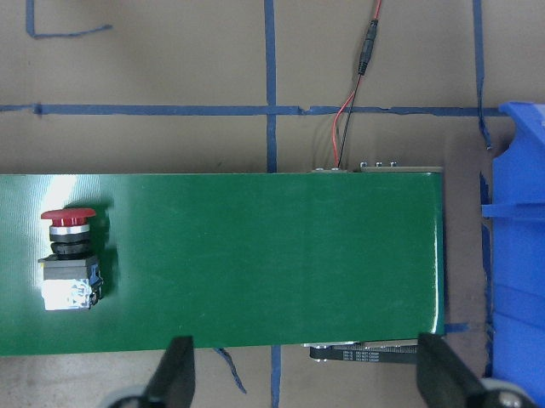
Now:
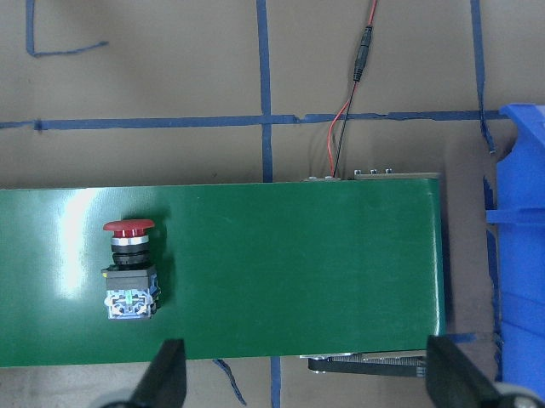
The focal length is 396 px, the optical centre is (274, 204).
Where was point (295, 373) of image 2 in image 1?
[295, 361]
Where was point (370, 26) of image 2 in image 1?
[375, 20]
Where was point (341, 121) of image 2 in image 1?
[346, 114]
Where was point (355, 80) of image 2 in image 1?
[360, 73]
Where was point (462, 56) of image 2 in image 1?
[463, 54]
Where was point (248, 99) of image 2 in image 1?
[253, 89]
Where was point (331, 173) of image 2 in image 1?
[335, 165]
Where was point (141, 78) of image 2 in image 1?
[145, 64]
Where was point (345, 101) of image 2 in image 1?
[349, 94]
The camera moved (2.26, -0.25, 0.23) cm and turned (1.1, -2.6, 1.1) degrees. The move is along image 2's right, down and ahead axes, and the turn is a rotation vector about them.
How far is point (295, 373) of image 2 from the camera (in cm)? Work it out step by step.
Match in image 1: (295, 361)
Lens distortion: small
Without the rotation = (295, 361) rotated by (-1.1, 2.6, -1.1) degrees = (316, 370)
Disparity in x = 316 - 295 = 21 px
Pixels from centre = 316 - 274 = 42 px
Depth = (focal length × move right - pixels from centre × move ahead) / disparity = (396 × 2.26 - 42 × 0.23) / 21 = (894.96 - 9.66) / 21 = 885.3 / 21 = 42.2 cm
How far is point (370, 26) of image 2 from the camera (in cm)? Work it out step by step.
Match in image 1: (375, 20)
Lens distortion: small
Without the rotation = (375, 20) rotated by (-1.1, 2.6, -1.1) degrees = (390, 25)
Disparity in x = 390 - 370 = 20 px
Pixels from centre = 390 - 274 = 116 px
Depth = (focal length × move right - pixels from centre × move ahead) / disparity = (396 × 2.26 - 116 × 0.23) / 20 = (894.96 - 26.68) / 20 = 868.28 / 20 = 43.4 cm
